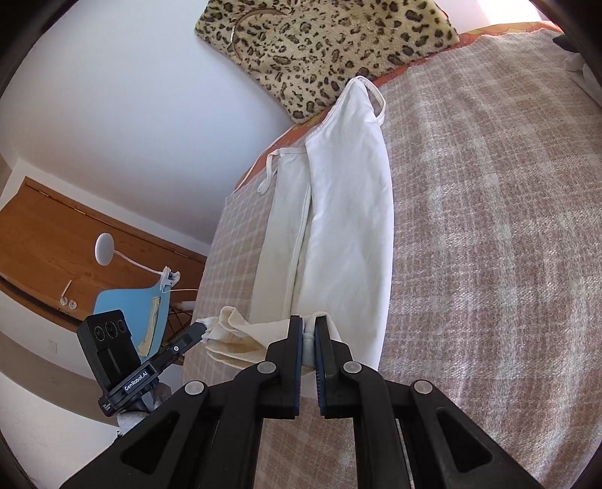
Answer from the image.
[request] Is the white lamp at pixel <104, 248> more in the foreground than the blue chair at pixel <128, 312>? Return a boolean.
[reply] True
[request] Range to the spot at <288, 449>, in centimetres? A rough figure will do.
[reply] 17 centimetres
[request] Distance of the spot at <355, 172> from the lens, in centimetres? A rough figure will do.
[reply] 20 centimetres
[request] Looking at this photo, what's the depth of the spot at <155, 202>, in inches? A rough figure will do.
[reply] 45 inches
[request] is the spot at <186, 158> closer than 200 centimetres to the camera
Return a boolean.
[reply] True
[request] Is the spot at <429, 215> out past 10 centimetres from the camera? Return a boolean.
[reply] True
